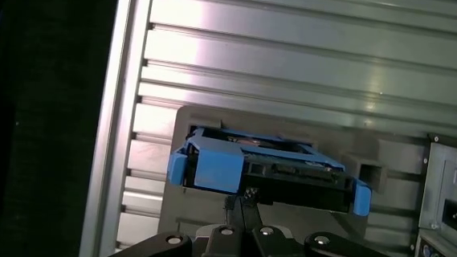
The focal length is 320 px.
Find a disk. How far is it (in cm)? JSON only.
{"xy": [270, 169], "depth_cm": 18.8}
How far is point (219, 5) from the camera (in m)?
0.343
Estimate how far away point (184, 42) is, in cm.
34.3
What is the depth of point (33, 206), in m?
1.150
